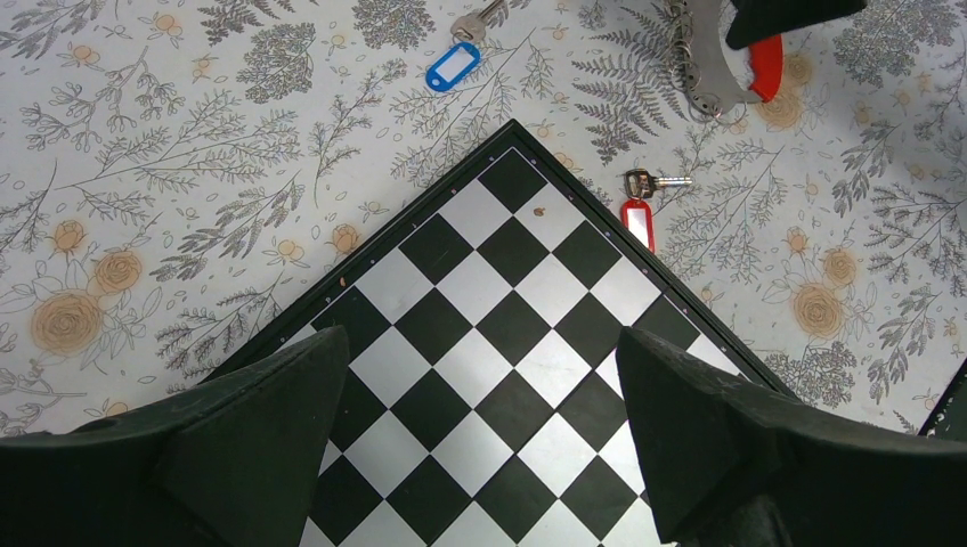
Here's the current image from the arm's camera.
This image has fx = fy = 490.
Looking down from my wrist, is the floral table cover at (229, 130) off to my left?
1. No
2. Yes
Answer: 2. Yes
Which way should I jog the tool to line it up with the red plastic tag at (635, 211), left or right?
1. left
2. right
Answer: 2. right
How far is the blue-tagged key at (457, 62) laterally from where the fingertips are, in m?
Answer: left: 0.019 m
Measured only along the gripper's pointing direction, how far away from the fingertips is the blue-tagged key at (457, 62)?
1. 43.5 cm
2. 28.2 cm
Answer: 2. 28.2 cm
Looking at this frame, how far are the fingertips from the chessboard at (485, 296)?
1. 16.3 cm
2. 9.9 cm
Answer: 1. 16.3 cm
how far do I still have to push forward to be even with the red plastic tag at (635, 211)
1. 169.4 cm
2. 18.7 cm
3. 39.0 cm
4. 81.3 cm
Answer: 2. 18.7 cm
